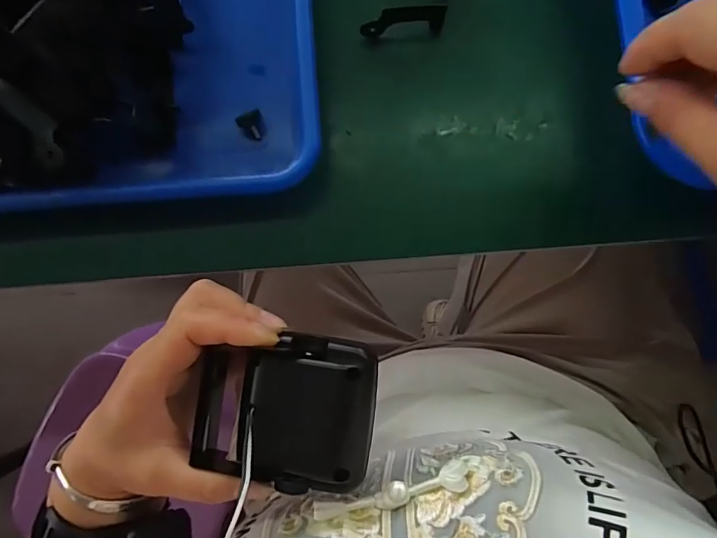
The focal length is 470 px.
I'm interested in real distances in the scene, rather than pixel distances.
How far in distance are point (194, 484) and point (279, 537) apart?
49mm

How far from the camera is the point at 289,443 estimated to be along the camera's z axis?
22.6cm

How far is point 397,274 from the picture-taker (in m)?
0.91

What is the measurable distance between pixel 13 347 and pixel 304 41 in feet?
3.94

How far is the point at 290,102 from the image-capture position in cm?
29.5

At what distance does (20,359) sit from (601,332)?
49.10 inches

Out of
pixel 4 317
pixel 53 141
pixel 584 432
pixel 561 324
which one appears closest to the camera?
pixel 53 141

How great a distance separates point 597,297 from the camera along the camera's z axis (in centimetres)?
47.0

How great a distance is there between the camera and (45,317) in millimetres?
1137

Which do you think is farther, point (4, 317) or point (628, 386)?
point (4, 317)

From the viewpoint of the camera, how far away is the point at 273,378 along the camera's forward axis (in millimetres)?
230

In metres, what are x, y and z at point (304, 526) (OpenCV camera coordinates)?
(-0.026, 0.125, 0.229)

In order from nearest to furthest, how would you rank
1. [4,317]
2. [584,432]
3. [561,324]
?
1. [584,432]
2. [561,324]
3. [4,317]

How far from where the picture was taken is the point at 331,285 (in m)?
0.54

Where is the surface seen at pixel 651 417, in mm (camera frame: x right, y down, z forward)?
(258, 131, 417)

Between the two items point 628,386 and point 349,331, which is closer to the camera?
point 628,386

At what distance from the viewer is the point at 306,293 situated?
52.2 centimetres

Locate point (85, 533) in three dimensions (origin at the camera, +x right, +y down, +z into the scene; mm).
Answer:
(-148, 144, 255)

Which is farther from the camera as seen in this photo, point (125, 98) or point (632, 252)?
point (632, 252)

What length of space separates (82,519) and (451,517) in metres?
0.20

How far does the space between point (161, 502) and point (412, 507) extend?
0.17 m

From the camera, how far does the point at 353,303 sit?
1.759ft

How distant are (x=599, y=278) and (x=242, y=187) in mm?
363
